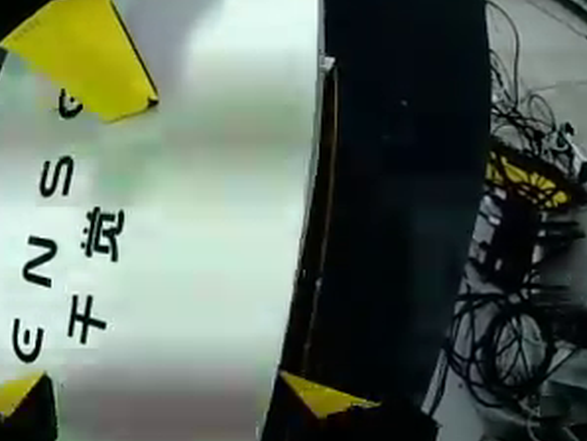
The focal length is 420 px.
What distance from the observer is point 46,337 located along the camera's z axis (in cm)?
10.3

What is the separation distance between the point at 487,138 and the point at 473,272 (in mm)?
775

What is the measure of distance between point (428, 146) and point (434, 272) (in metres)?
0.062

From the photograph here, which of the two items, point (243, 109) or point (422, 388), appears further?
point (422, 388)

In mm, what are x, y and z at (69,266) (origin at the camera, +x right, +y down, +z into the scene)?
(-63, 13, 105)

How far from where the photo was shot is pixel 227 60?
0.333ft

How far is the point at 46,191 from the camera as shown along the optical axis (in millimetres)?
114

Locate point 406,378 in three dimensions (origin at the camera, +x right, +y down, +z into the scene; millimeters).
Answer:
(59, 75, 189)

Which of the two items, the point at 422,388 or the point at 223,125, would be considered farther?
the point at 422,388

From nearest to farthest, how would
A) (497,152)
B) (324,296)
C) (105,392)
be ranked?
(105,392) → (324,296) → (497,152)

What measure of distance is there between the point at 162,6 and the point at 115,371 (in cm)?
10.8

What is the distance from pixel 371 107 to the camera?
20.3 cm

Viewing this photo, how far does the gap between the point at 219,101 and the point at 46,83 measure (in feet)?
0.249

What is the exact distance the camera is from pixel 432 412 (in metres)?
0.849

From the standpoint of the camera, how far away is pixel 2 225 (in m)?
0.118

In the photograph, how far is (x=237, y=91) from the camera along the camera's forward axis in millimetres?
99

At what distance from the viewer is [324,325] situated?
0.184 metres

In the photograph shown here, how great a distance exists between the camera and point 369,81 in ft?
0.674

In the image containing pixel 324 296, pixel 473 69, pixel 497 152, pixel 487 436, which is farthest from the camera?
pixel 497 152

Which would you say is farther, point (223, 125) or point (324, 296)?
point (324, 296)

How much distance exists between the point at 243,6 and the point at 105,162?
2.33 inches

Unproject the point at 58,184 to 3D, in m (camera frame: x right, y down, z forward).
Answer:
(-0.071, -0.012, 0.112)
